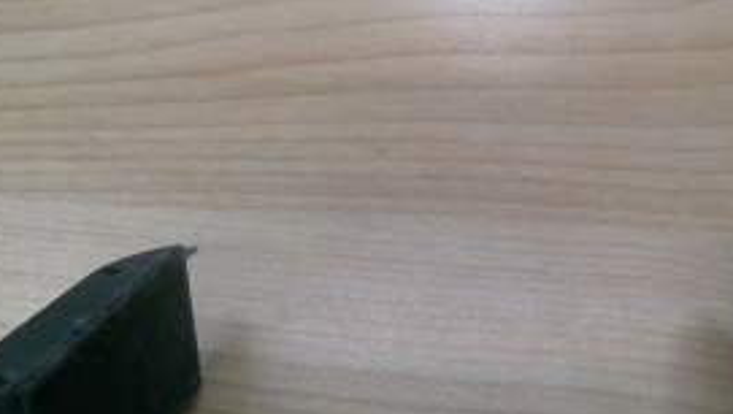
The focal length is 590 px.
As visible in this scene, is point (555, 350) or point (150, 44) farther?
point (150, 44)

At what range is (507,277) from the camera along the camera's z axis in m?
0.111

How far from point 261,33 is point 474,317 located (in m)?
0.086

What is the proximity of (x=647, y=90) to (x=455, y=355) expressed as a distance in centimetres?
7.5

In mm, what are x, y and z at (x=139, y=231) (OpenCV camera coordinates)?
(-45, 5, 122)

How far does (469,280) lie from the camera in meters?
0.112

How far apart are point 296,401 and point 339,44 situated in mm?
83

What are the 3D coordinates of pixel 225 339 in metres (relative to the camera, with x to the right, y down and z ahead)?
(-0.026, 0.025, 0.111)

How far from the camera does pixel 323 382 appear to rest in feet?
0.344

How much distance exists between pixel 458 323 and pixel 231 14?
0.310 feet

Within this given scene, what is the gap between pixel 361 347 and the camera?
0.107 meters

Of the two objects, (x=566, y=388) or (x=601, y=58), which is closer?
(x=566, y=388)

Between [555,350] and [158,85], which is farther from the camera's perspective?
[158,85]

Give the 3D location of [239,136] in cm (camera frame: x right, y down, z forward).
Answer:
(-2.7, -1.5, 13.2)

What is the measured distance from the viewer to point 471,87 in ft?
0.436

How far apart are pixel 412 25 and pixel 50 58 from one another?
86mm

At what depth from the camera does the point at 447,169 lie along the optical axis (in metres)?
0.124

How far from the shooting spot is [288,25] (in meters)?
0.146

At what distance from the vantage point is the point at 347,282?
114 mm

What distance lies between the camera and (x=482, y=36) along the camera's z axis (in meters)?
0.141

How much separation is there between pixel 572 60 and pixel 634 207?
40 millimetres
